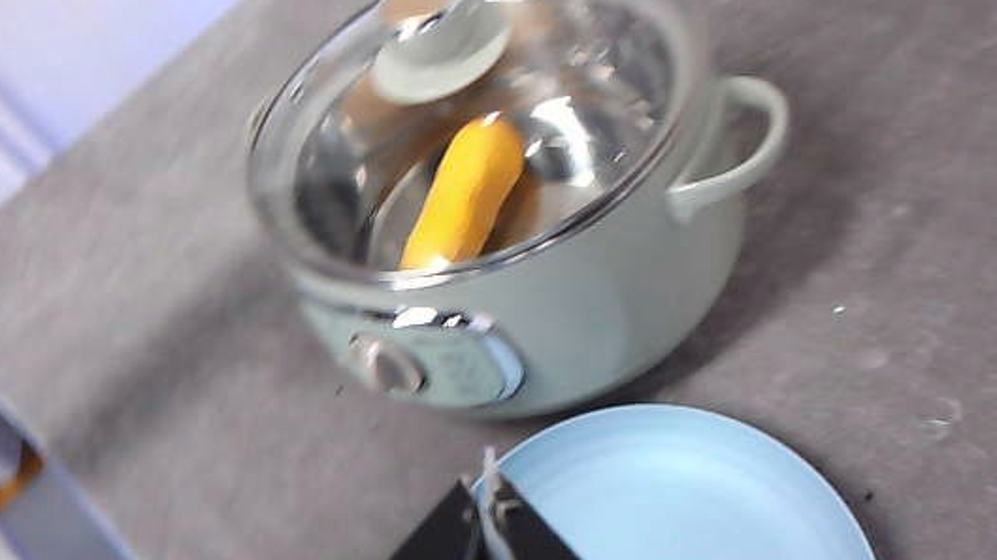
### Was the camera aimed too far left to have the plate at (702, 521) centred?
Yes

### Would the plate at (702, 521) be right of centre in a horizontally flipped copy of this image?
No

